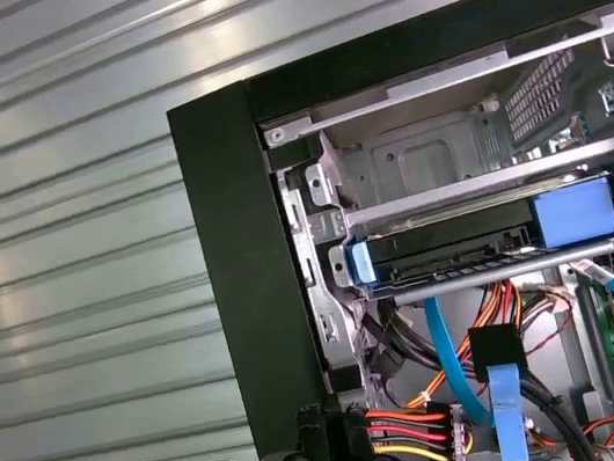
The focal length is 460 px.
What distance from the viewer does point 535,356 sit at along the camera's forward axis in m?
0.317

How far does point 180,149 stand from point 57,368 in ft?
1.027

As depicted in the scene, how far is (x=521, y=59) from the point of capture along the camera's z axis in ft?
0.553

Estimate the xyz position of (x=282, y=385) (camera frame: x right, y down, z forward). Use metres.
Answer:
(-0.010, 0.061, 0.178)

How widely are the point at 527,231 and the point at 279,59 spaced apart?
0.822ft

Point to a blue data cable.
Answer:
(453, 358)

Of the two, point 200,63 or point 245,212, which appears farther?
point 200,63

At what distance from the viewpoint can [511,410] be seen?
0.131 m

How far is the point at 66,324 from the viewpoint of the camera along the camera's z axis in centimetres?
39.4

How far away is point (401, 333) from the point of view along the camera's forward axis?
0.269 m

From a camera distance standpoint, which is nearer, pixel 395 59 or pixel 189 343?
pixel 395 59

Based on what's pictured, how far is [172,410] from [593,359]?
0.320 meters

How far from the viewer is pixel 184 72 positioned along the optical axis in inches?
14.89

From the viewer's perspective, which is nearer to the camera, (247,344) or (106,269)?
(247,344)

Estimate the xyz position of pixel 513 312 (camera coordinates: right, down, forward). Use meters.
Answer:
(0.118, 0.047, 0.262)

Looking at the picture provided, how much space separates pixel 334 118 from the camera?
0.595ft

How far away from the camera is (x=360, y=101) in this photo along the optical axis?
18.1 centimetres

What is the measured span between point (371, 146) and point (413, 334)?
5.61 inches

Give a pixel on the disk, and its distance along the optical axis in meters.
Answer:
[459, 254], 0.187 meters
